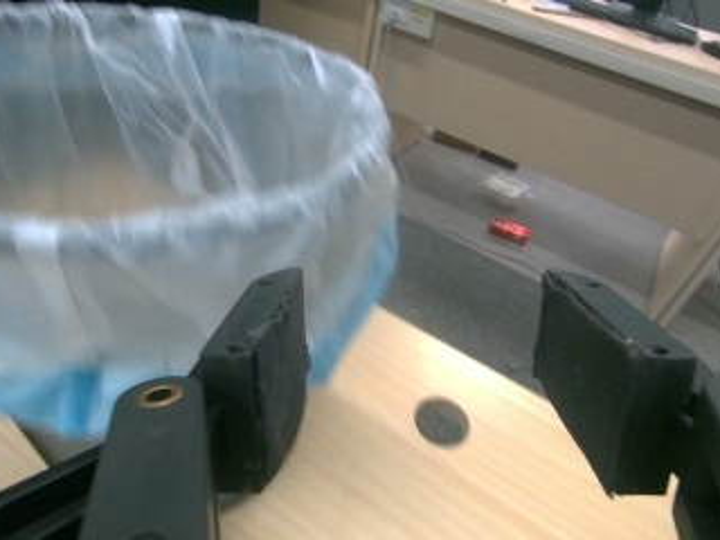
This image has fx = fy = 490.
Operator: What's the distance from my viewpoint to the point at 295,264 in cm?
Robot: 17.2 centimeters
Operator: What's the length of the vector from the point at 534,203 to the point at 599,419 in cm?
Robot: 200.6 centimeters
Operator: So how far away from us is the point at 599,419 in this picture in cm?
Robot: 7.7 centimeters
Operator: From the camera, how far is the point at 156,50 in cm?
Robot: 31.2 centimeters
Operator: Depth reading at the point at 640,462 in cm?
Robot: 7.2 centimeters
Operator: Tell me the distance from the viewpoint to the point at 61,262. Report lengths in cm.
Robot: 14.6 centimeters
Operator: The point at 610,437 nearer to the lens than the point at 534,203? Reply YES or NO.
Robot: YES
